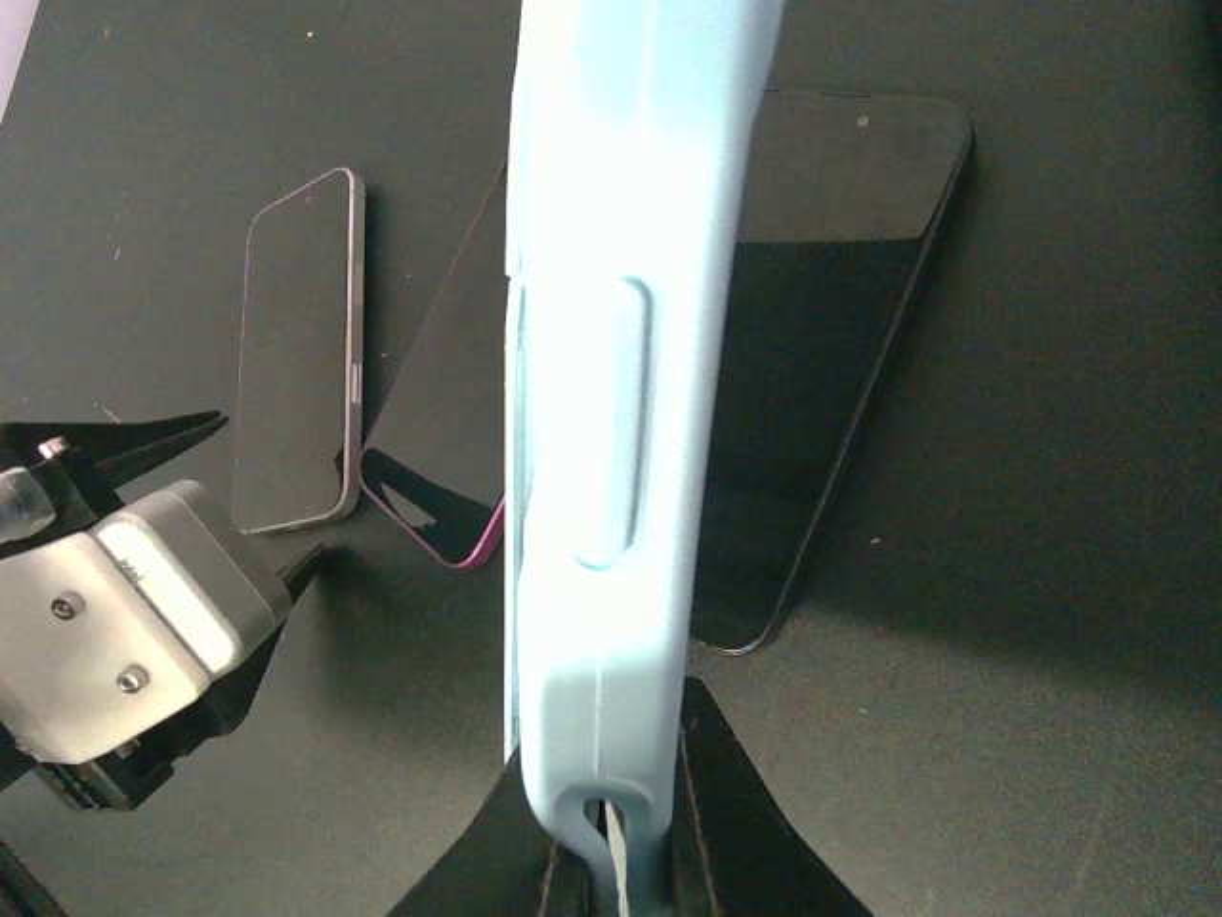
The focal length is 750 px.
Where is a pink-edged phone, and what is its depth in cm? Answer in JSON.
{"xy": [434, 447], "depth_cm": 25.6}
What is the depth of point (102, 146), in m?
0.475
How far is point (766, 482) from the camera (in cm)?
19.0
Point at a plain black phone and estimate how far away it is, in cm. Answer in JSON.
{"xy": [850, 172], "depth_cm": 19.7}
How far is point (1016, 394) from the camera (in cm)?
16.8
